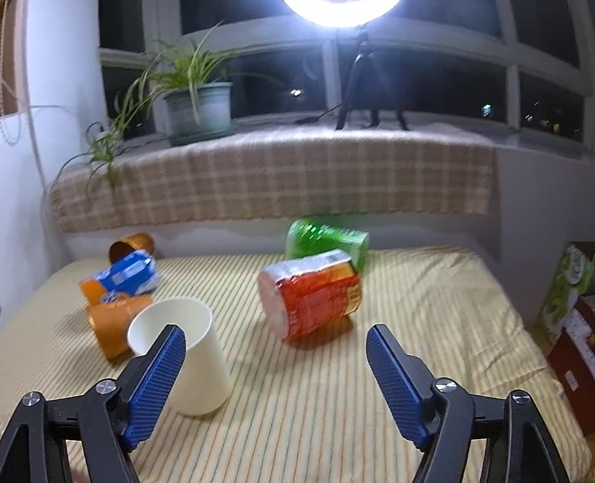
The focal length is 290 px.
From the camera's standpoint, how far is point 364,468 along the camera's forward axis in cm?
16.7

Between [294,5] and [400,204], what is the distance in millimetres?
422

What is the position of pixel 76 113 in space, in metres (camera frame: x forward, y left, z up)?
(0.544, 0.585, 0.355)

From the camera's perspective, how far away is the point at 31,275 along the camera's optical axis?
435 millimetres

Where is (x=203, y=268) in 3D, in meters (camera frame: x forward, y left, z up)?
(0.455, 0.155, -0.045)

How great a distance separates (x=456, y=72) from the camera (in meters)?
0.941

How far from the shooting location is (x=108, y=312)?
0.866 ft

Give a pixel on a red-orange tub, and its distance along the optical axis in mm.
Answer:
[314,299], 278 mm

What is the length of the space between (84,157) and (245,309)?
0.646 meters

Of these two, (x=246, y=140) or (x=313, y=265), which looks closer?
(x=313, y=265)

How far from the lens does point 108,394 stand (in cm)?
6.0

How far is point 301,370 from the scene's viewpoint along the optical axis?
0.874 ft

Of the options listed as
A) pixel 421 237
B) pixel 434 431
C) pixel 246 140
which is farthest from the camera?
pixel 421 237

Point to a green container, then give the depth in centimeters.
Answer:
(326,241), 40.4 centimeters

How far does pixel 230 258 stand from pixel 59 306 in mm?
331

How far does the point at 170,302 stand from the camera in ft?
0.761

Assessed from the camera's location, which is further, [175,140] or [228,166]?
[175,140]

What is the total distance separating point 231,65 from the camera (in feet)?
3.358

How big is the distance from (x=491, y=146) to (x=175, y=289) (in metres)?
0.568
